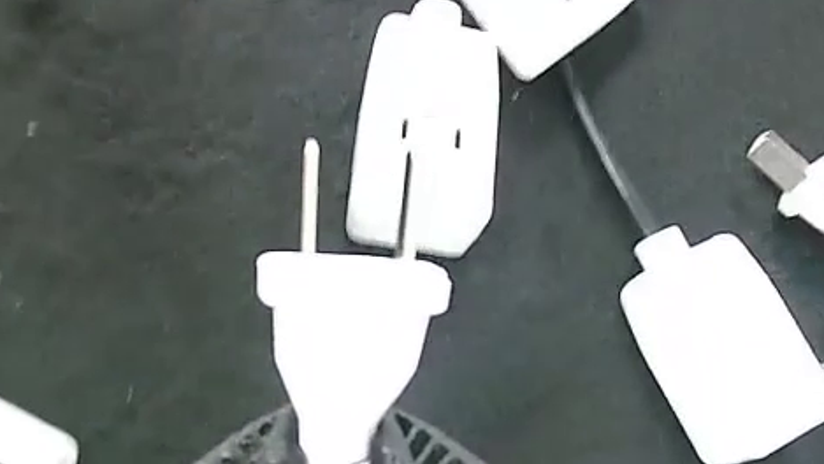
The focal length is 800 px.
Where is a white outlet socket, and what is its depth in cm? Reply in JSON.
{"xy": [422, 129], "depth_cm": 17.4}
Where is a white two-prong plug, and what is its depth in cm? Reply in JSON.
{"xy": [350, 333], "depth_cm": 11.2}
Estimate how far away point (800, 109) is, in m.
0.221
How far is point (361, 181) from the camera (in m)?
0.170
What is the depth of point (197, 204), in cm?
18.0
